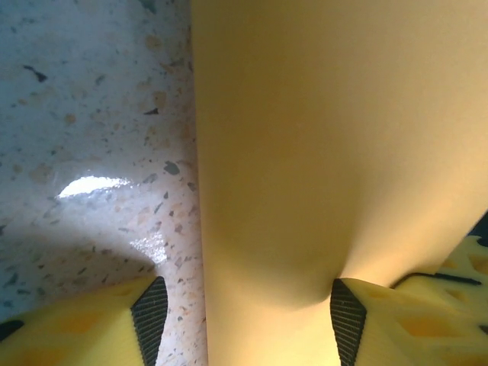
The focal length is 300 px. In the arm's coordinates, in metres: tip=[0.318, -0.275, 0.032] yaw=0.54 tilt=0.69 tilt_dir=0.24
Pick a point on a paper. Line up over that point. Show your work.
Paper: at (320, 146)
Going straight down, the gripper lands at: (243, 286)
Error right in the image ≈ 0.020 m
Error up in the image ≈ 0.046 m
Image right, in the arm's axes = (cos(yaw), sin(yaw)) = (cos(0.54), sin(0.54)) = (0.858, 0.514)
Image up, in the arm's axes = (-sin(yaw), cos(yaw)) = (-0.514, 0.858)
Move = error right × image right + error up × image up = 0.020 × (0.858, 0.514) + 0.046 × (-0.514, 0.858) = (-0.006, 0.050) m
New position = tip + move = (0.318, -0.275) + (-0.006, 0.050) = (0.312, -0.225) m
Distance to move = √((-0.006)² + 0.050²) = 0.050 m
Lined up before the move (within 0.02 m)? 0.050 ≥ 0.02, so no
